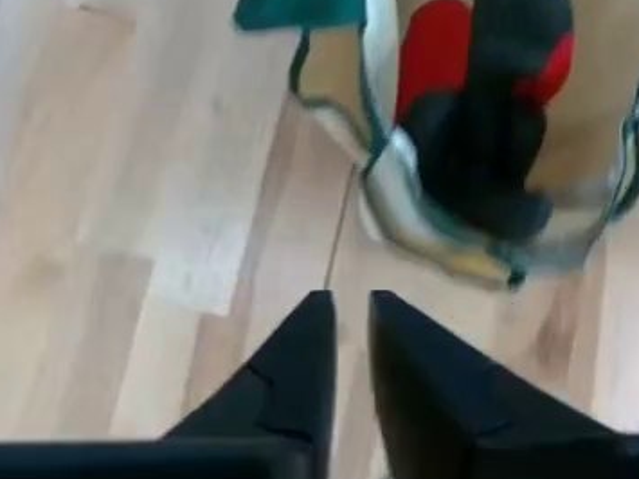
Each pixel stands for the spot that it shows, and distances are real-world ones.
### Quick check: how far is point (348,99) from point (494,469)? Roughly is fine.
Around 15cm.

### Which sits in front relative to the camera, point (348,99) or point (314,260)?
I'd say point (348,99).

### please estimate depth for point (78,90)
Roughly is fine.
Maybe 31cm.

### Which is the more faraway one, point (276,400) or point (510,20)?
I'd go with point (510,20).

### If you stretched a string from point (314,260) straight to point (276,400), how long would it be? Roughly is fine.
roughly 24cm

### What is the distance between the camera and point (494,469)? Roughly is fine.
Approximately 6cm.

